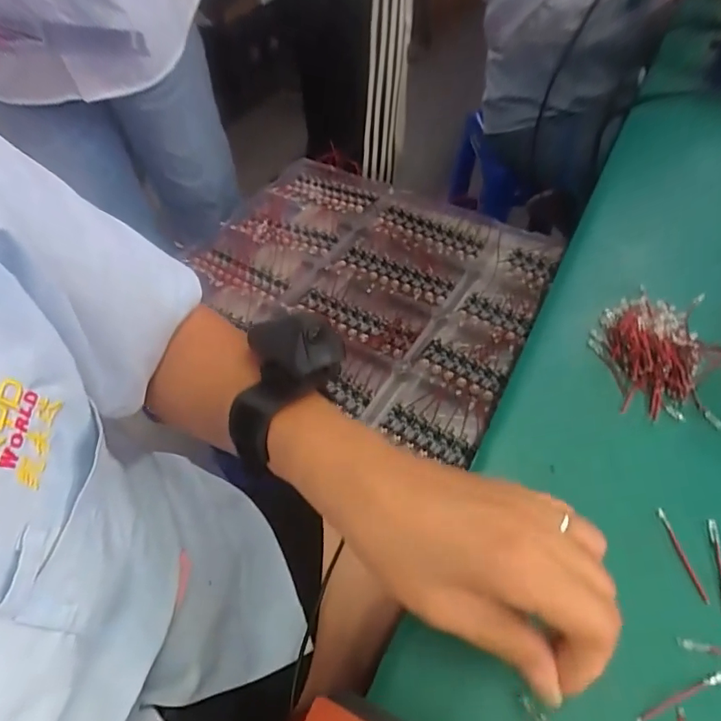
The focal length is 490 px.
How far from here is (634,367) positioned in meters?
0.33

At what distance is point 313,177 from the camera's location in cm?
78.1

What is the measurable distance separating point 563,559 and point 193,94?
993mm

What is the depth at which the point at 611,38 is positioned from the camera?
0.74 metres

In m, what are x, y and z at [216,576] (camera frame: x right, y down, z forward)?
(-0.104, 0.155, 0.351)

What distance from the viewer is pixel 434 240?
0.68m

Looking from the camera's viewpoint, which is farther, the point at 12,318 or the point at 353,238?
the point at 353,238

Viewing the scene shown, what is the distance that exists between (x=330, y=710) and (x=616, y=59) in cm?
95.2

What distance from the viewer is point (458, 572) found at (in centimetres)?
19.7

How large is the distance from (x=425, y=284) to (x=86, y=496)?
495 millimetres

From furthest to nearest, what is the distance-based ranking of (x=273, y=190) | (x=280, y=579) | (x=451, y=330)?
1. (x=273, y=190)
2. (x=451, y=330)
3. (x=280, y=579)

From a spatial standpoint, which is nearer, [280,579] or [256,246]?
[280,579]

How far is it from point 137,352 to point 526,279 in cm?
48.5

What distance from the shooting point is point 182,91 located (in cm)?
88.4

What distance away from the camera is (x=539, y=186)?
46.65 inches

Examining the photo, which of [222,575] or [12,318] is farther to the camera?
[222,575]

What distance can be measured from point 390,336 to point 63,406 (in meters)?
0.41

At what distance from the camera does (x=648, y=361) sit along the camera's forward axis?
0.33 m

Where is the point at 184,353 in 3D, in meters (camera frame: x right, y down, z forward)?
(-0.114, -0.005, 0.316)

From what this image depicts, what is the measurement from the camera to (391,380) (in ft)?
1.79

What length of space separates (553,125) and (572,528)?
88.0cm

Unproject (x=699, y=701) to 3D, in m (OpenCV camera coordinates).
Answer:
(0.153, 0.154, 0.221)

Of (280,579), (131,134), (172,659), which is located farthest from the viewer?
(131,134)
